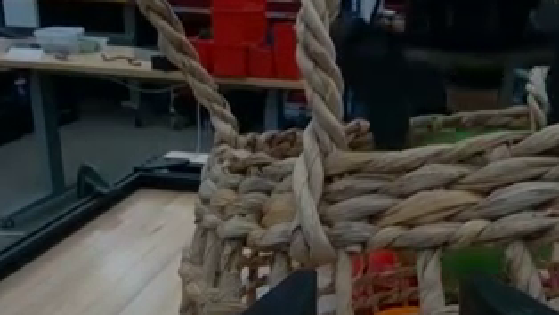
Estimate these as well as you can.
- more distant of the spot at column 148, row 155 / the spot at column 86, row 267: The spot at column 148, row 155.
- the spot at column 234, row 210 or the spot at column 57, row 152 in front: The spot at column 234, row 210.
- lens-to-spot at column 70, row 132 distance: 3.97m.
- measured distance the spot at column 234, row 210 to the spot at column 148, row 155: 3.37m.
- the spot at column 59, row 148 distance from lens: 3.02m.
- distance camera to the spot at column 95, row 159: 3.41m.
- real distance the spot at column 59, row 148 to the spot at column 70, row 132: 1.00m.
